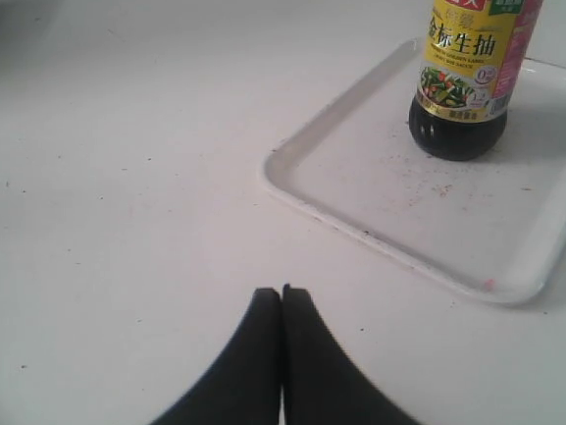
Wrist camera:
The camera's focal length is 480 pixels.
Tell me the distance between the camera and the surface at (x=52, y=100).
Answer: approximately 43.9 centimeters
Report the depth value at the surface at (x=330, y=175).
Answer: approximately 34.9 centimeters
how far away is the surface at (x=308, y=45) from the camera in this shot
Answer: approximately 48.7 centimeters
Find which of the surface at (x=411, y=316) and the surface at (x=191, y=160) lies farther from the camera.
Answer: the surface at (x=191, y=160)
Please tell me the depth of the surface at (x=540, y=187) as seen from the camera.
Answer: approximately 32.9 centimeters
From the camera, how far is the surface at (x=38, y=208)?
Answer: approximately 33.9 centimeters
